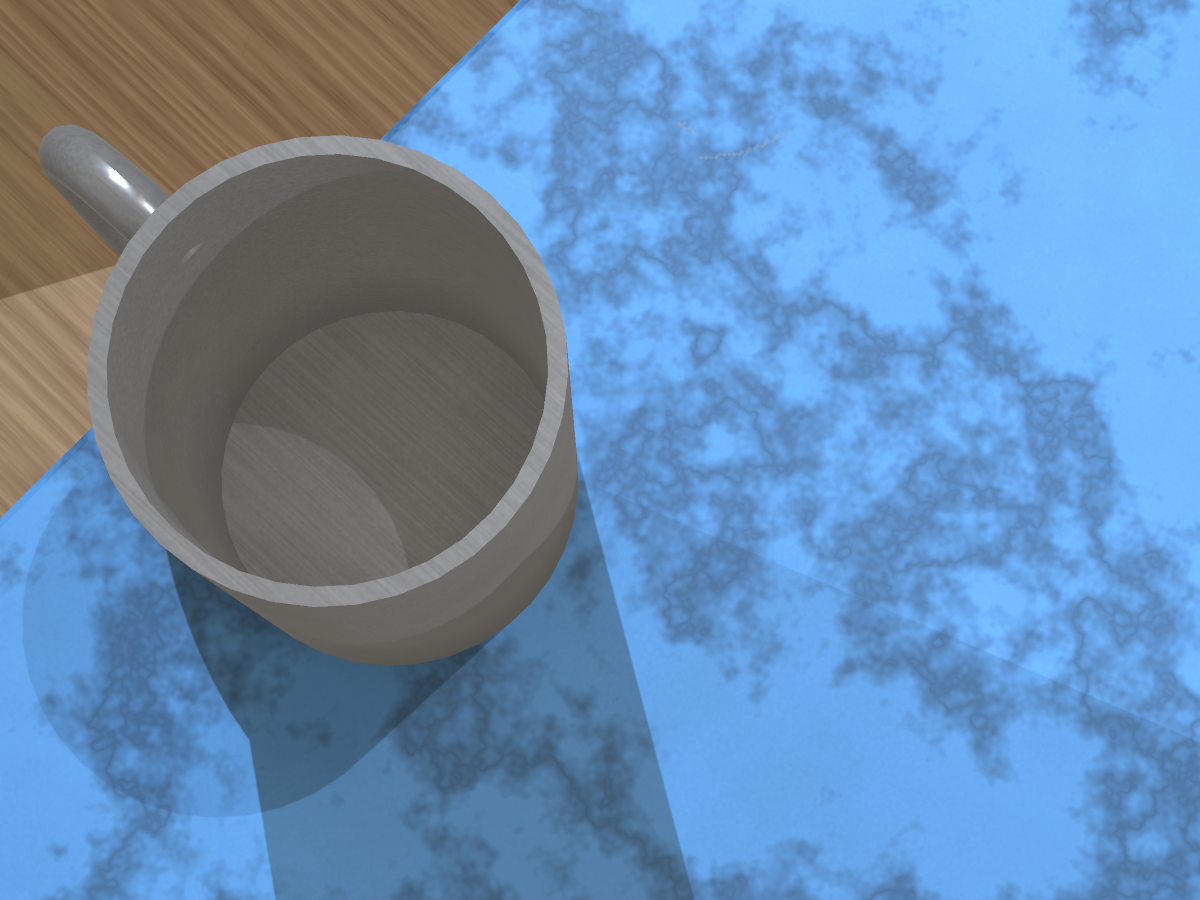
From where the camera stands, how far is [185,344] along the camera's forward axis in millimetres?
400

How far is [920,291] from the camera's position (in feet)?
1.525

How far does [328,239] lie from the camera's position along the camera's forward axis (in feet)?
1.326

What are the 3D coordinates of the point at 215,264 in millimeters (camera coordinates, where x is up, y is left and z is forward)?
(31, 64, 387)

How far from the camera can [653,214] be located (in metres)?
0.468

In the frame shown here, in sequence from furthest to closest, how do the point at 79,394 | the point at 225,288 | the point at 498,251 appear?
the point at 79,394 > the point at 225,288 > the point at 498,251

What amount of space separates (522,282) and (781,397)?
106 millimetres

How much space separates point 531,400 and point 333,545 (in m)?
0.048

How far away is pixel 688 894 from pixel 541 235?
0.133 m

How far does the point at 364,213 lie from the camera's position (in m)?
0.390

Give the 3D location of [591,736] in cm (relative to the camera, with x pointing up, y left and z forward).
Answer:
(-5.5, 0.2, 45.0)

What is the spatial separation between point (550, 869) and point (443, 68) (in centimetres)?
106.2

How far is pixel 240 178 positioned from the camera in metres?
0.359

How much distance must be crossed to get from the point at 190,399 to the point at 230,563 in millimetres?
31

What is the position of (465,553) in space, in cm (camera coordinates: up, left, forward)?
(-1.5, 2.0, 34.7)

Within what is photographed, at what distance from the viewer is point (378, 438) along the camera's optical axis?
45.6 cm

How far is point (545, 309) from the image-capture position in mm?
353

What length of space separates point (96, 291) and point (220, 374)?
1032 millimetres

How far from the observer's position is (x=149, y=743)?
17.72 inches

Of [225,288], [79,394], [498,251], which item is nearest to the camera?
[498,251]

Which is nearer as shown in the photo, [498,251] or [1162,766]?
[498,251]

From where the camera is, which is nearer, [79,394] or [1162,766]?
[1162,766]
